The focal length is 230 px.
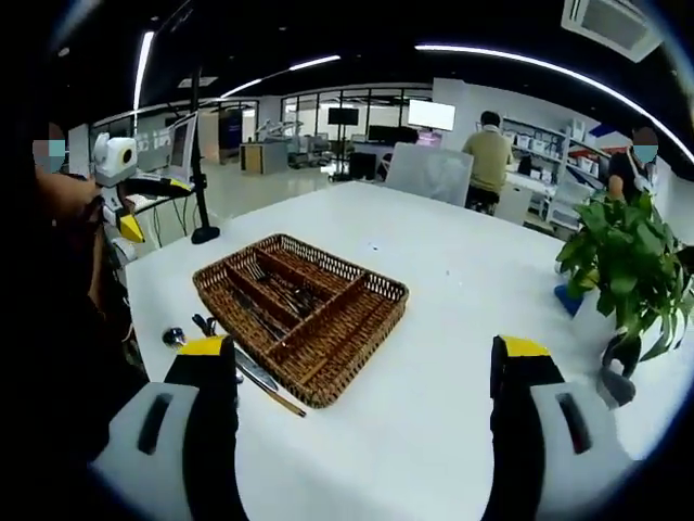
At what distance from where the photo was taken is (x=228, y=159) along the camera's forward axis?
5243 millimetres

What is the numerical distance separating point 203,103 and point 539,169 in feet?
27.783

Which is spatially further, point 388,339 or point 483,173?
point 483,173

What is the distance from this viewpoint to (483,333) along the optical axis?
14.26 inches

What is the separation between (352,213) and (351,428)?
699 millimetres

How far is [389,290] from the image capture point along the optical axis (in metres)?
0.422

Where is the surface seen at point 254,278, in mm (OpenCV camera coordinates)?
(-223, 77, 454)

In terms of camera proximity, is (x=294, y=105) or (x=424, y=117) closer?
(x=424, y=117)

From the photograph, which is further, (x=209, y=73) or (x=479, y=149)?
(x=209, y=73)

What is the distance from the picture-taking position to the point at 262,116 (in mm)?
5420

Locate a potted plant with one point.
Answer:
(622,271)

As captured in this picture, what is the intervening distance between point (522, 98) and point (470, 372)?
5328mm

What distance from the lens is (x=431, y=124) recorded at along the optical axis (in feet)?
8.907

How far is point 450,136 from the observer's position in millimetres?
4335

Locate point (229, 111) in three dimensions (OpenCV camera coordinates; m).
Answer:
(-3.499, -3.573, 4.766)

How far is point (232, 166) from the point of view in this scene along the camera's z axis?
5659 mm

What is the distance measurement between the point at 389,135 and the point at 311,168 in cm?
210.4

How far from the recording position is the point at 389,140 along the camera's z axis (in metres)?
4.463
